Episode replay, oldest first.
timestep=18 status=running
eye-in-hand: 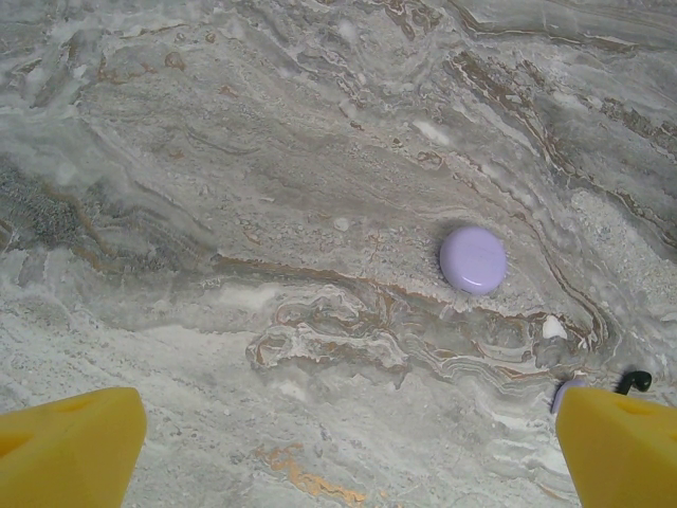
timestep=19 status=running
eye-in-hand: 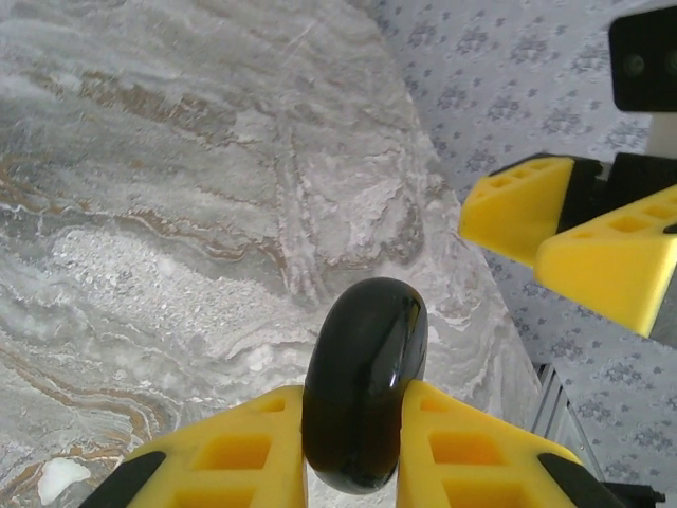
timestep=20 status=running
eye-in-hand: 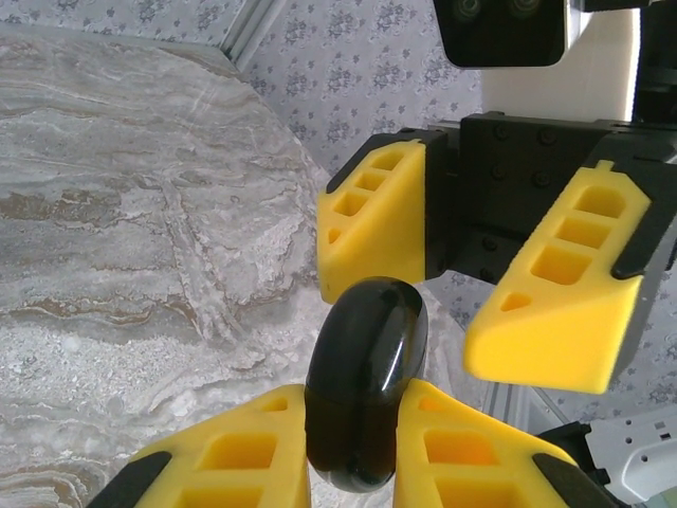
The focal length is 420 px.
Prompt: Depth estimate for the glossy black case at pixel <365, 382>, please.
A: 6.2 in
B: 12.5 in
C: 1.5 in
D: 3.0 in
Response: D

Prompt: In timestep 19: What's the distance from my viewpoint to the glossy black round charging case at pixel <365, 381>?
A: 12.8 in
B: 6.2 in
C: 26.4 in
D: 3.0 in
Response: D

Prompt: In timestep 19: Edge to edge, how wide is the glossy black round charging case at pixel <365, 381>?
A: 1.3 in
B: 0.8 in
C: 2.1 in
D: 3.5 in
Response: B

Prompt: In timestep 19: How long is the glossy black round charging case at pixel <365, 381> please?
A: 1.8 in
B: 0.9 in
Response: A

